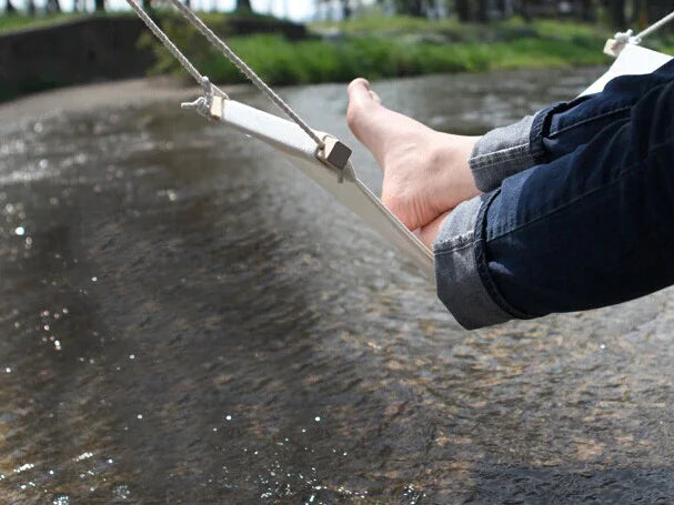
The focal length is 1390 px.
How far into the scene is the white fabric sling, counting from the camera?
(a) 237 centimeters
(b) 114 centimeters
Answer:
a
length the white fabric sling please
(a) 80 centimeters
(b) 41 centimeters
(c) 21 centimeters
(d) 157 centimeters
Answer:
a
